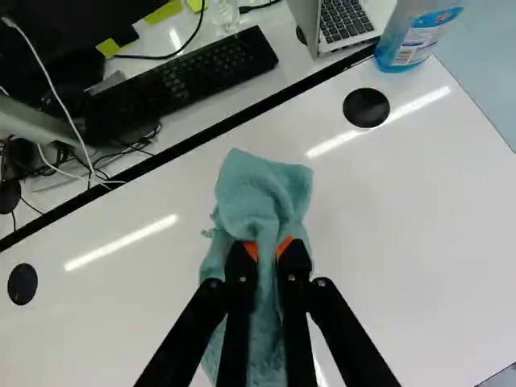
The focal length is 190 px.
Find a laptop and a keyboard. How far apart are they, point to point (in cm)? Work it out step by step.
Laptop: at (334, 26), depth ≈ 40.0 cm
Keyboard: at (203, 72), depth ≈ 41.5 cm
Offset across the image ≈ 29.3 cm
Depth offset = 41.5 − 40.0 = 1.5 cm
Distance = √(offset across the image² + depth offset²) = √(29.3² + 1.5²) = 29.3 cm
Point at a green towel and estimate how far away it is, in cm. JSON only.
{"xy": [262, 195], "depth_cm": 13.8}
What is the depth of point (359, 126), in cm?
38.1
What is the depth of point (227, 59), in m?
0.414
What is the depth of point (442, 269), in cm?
31.6
